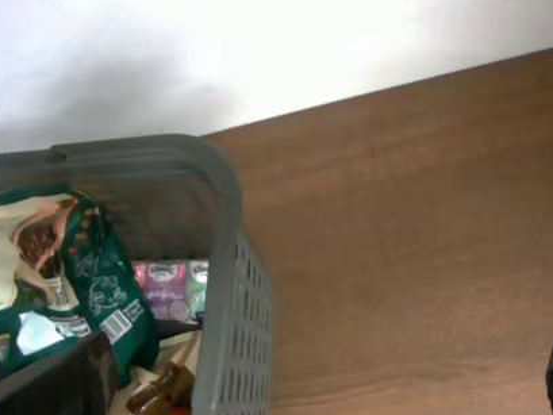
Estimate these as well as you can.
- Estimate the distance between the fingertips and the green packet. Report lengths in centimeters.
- 43.0cm
